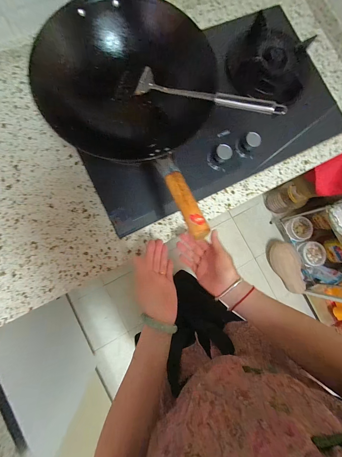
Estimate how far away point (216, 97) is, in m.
0.407
